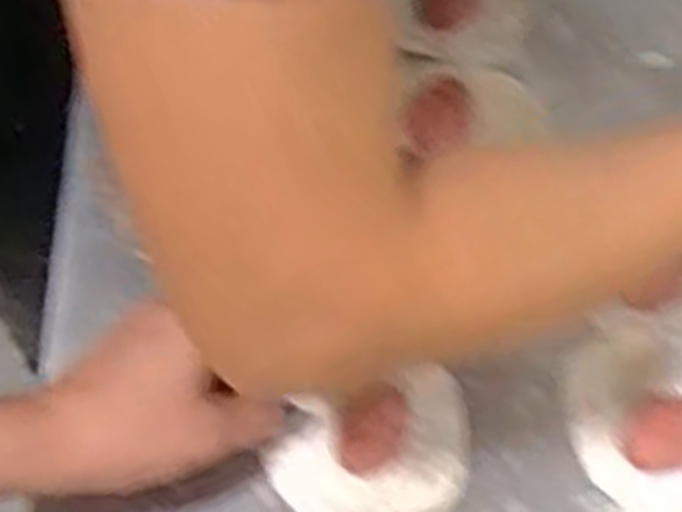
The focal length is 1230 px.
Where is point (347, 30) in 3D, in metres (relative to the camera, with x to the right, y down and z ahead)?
(0.001, -0.063, 0.340)

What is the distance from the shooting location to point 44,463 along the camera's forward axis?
1.494 ft

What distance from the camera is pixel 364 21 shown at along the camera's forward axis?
0.343m

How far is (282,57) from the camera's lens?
13.38 inches

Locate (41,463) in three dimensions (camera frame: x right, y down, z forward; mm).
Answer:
(-111, 76, 454)

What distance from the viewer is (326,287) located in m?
0.384

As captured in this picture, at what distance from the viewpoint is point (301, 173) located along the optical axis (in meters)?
0.362

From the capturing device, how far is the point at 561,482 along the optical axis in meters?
0.553

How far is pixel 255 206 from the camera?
371 millimetres

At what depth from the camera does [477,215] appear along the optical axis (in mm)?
392

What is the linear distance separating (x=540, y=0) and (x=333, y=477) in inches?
11.72

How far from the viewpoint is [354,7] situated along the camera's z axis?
0.338 meters

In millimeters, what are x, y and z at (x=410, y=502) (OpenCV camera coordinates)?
(28, 105, 549)

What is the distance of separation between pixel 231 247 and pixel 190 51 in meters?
0.068

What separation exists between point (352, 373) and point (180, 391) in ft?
0.311

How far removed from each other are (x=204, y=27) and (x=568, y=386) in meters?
0.296
